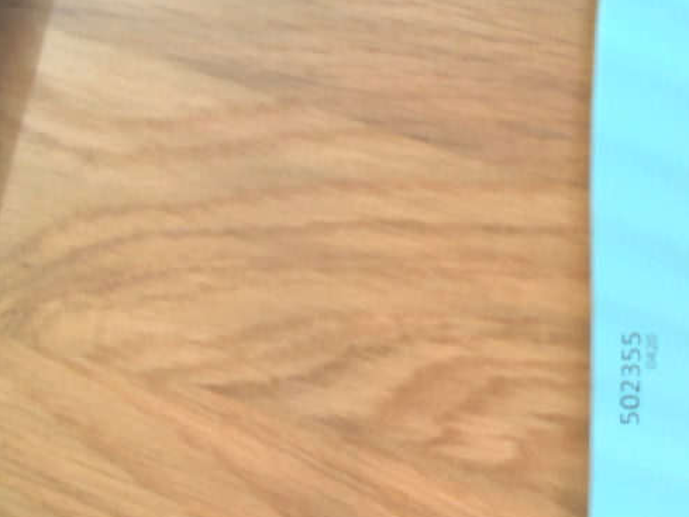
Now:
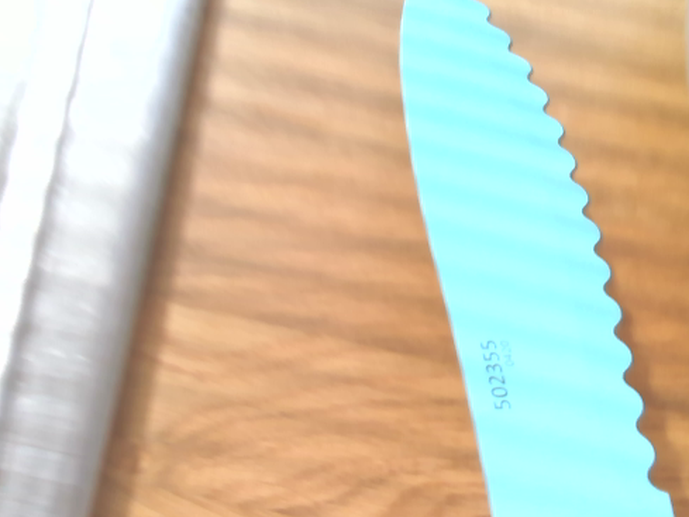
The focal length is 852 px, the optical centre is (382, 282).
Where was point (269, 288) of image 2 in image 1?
[218, 13]
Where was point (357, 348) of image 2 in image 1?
[360, 131]
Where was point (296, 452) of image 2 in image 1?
[248, 296]
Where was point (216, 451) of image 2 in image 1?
[112, 283]
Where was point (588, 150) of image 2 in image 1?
out of view
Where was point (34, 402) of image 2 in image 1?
out of view
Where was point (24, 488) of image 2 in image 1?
out of view
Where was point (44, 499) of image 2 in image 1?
out of view
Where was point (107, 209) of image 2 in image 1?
out of view
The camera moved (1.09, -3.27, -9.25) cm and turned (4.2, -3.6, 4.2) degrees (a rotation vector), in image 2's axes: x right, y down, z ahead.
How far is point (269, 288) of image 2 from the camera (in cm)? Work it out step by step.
Match in image 1: (218, 13)
Lens distortion: small
With the camera's turn undone = (218, 13) rotated by (-4.2, 3.6, -4.2) degrees = (259, 93)
Shift in y = 93 − 288 = -195 px
Pixels from centre = 93 − 282 = -189 px
Depth = (focal length × move down − pixels from centre × move ahead) ÷ shift = (852 × (-3.27) − (-189) × (-9.25)) ÷ (-195) = (-2786.04 − 1748.25) ÷ (-195) = -4534.29 ÷ (-195) = 23.3 cm
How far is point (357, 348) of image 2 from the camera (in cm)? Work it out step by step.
Match in image 1: (360, 131)
Lens distortion: small
With the camera's turn undone = (360, 131) rotated by (-4.2, 3.6, -4.2) degrees = (405, 195)
Shift in y = 195 − 348 = -153 px
Pixels from centre = 195 − 282 = -87 px
Depth = (focal length × move down − pixels from centre × move ahead) ÷ shift = (852 × (-3.27) − (-87) × (-9.25)) ÷ (-153) = (-2786.04 − 804.75) ÷ (-153) = -3590.79 ÷ (-153) = 23.5 cm
